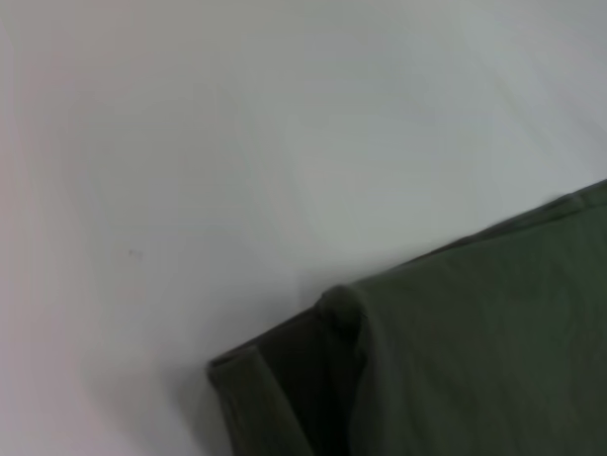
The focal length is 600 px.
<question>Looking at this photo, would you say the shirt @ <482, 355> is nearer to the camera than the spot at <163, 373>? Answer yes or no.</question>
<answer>no</answer>
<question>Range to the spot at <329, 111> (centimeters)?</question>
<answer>approx. 33.0cm</answer>
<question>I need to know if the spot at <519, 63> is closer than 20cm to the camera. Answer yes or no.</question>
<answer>no</answer>
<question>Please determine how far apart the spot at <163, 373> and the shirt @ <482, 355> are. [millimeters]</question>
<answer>approx. 144mm</answer>
